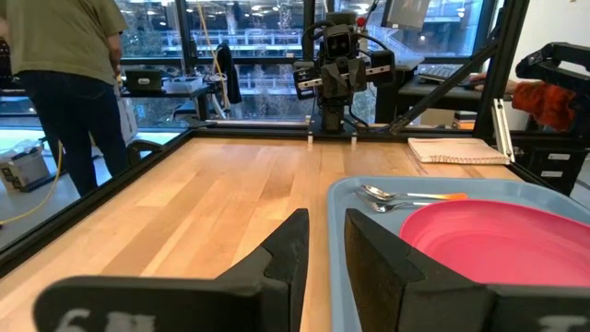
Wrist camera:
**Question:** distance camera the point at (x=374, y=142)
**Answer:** 77.4 cm

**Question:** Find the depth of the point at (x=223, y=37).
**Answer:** 312.8 cm

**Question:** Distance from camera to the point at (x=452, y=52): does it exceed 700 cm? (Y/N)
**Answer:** N

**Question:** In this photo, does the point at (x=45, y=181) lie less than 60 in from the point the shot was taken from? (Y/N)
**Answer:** N

